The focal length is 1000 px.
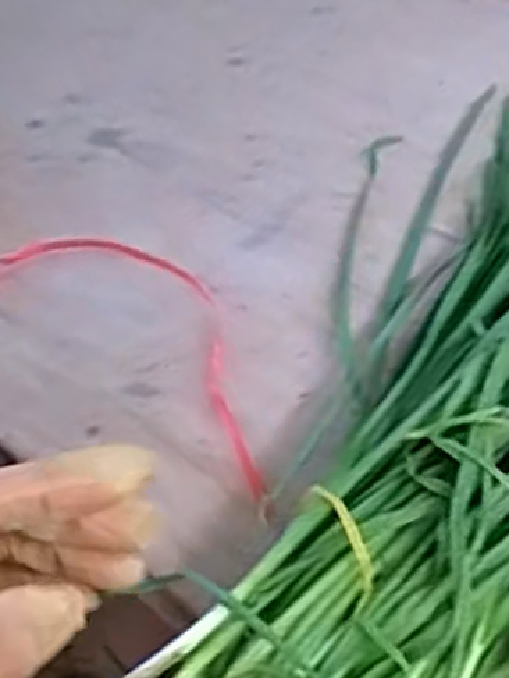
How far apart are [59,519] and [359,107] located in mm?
454

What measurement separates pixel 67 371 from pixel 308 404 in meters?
0.139

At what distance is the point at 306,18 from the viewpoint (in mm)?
790

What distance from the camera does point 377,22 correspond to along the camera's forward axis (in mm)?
783

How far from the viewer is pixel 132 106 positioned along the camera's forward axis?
0.717 metres

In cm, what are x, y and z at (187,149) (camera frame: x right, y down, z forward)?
(-4.3, -12.4, 67.0)

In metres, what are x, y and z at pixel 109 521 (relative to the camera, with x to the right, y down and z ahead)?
(-0.047, 0.059, 0.328)

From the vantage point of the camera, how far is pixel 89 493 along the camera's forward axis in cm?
31.7

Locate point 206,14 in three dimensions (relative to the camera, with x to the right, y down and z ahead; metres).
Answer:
(-0.037, -0.256, 0.809)

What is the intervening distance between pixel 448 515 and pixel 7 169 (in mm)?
422

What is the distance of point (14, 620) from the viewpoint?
0.280 meters

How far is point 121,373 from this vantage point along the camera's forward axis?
0.558 m

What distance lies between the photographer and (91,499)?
319 mm

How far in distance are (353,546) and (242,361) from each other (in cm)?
16.6

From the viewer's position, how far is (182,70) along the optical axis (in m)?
0.750

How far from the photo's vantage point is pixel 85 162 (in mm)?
685

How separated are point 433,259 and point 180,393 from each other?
0.545 ft
